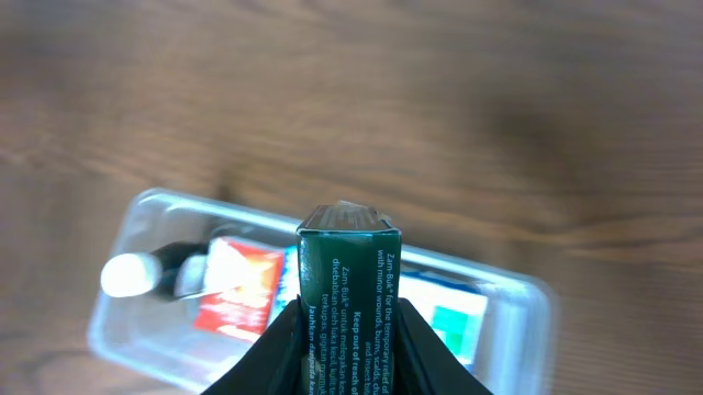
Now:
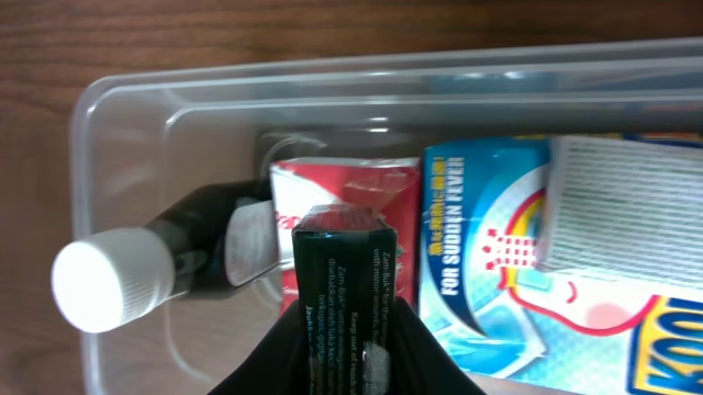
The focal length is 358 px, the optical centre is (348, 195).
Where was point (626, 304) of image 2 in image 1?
hidden
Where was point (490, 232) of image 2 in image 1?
hidden
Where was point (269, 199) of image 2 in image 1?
[206, 255]
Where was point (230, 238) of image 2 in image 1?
[181, 270]
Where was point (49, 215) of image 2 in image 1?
[51, 238]
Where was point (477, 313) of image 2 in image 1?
hidden
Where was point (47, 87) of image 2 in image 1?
[84, 158]
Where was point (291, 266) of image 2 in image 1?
[208, 293]
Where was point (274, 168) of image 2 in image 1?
[213, 241]
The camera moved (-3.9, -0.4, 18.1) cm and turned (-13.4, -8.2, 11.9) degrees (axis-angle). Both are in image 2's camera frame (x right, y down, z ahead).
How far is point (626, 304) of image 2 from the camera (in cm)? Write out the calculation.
Match in image 1: hidden, so can't triangulate
Estimated depth ≈ 13.6 cm
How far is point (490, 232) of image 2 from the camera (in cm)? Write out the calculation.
Match in image 1: hidden, so can't triangulate
Estimated depth ≈ 14.8 cm
